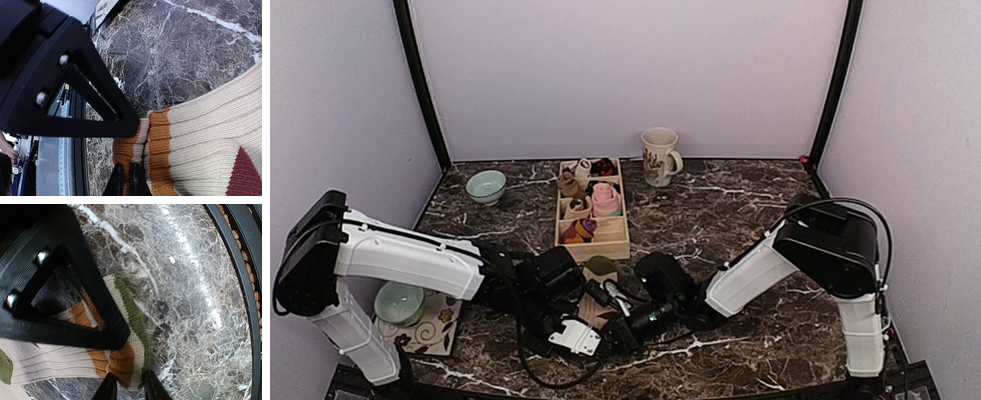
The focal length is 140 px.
Input: What's the sideways correction so the jaws line up with the sock @ column 122, row 361?
Output: 6 millimetres left
Input: Vertically, in the tool's frame, how far is it from the tool tip's line to the sock @ column 122, row 361?
Output: 19 millimetres up
Input: I'd like the distance from the camera to the sock @ column 122, row 361.
Output: 83 millimetres
